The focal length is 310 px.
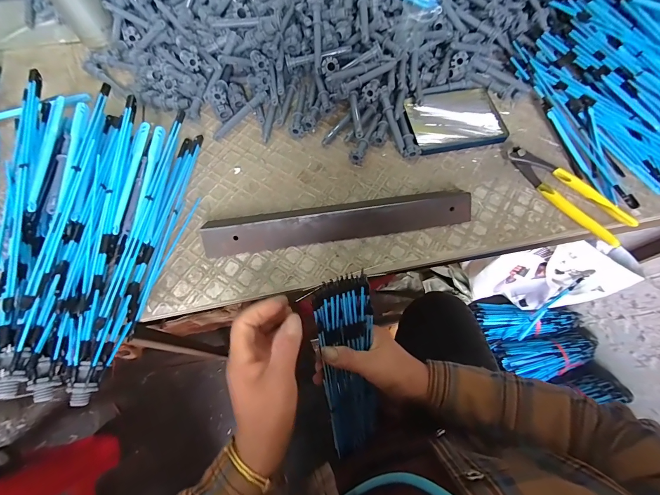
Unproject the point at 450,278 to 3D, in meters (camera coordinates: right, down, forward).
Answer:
(0.360, 0.092, 0.935)

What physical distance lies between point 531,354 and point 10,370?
3.334 feet

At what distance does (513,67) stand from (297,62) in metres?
0.321

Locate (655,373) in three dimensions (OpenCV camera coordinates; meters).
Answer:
(0.781, 0.302, 0.749)

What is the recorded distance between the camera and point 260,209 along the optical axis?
1.288ft

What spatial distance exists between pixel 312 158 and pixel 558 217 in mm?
317

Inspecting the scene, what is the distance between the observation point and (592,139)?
1.344 feet

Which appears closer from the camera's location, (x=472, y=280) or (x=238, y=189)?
(x=238, y=189)

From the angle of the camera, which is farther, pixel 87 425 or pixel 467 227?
pixel 87 425

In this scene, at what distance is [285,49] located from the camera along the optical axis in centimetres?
43.9

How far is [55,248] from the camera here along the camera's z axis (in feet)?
0.956

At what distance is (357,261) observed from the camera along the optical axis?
14.39 inches

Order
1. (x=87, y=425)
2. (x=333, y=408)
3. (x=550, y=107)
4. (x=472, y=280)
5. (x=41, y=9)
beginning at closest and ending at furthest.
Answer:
1. (x=333, y=408)
2. (x=550, y=107)
3. (x=41, y=9)
4. (x=472, y=280)
5. (x=87, y=425)

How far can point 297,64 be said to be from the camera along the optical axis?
44.8 centimetres

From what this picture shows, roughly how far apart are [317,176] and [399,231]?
0.128 metres

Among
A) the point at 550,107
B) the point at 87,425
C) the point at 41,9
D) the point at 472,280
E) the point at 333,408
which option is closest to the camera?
the point at 333,408

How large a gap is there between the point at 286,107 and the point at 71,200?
28.1 centimetres

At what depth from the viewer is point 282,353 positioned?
0.268 m

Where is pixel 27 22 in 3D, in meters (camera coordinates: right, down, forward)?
(-0.496, -0.369, 0.513)

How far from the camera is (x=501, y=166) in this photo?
1.361 ft

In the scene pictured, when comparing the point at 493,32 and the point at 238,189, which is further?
the point at 493,32

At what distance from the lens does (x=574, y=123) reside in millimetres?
414

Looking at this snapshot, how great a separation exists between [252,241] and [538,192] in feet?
1.186
